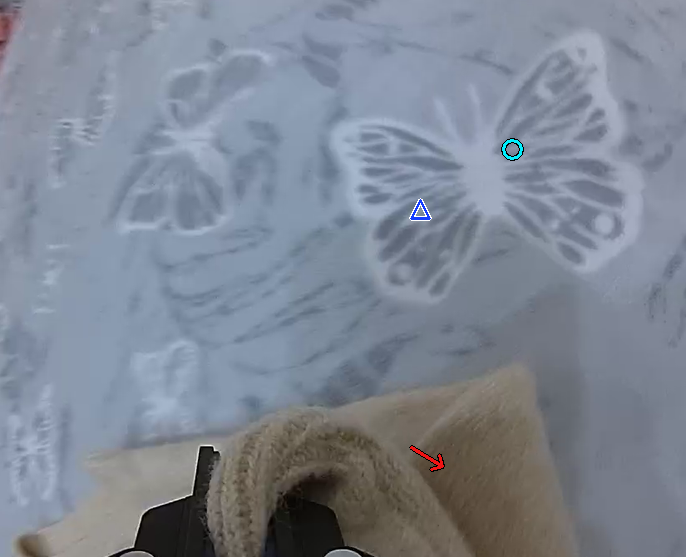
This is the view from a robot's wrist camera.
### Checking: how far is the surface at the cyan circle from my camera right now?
around 16.4 centimetres

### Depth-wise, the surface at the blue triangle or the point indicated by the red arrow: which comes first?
the point indicated by the red arrow

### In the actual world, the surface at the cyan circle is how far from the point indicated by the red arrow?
around 10.5 centimetres

